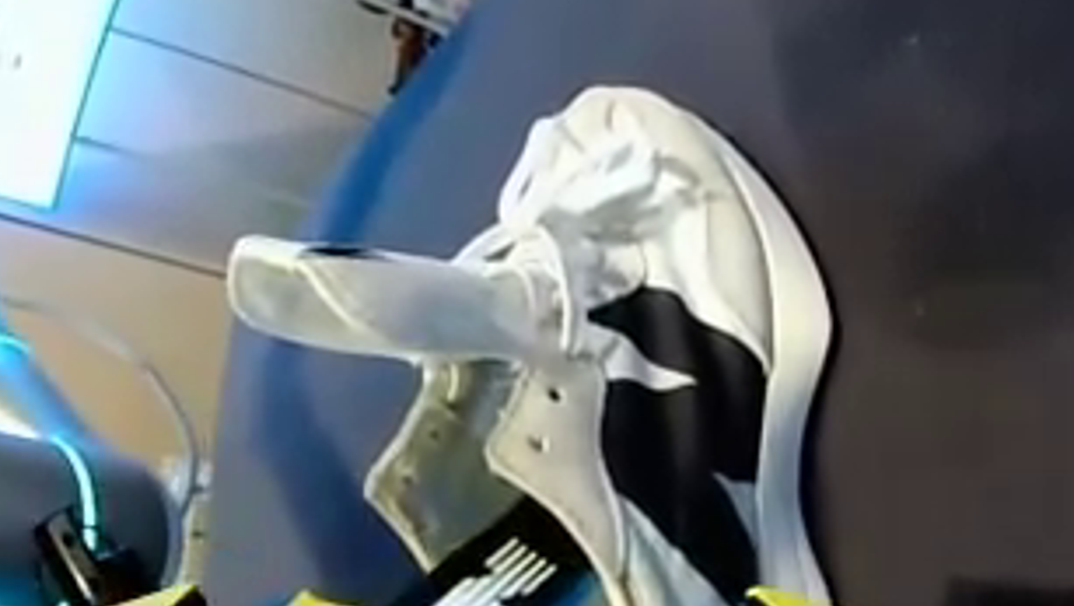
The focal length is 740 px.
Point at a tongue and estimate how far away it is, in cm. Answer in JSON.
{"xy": [362, 303], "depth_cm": 17.0}
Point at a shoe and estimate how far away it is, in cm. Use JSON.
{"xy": [617, 348], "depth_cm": 20.1}
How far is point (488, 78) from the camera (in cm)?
51.1
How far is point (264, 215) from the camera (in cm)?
238.8
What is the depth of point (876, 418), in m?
0.204
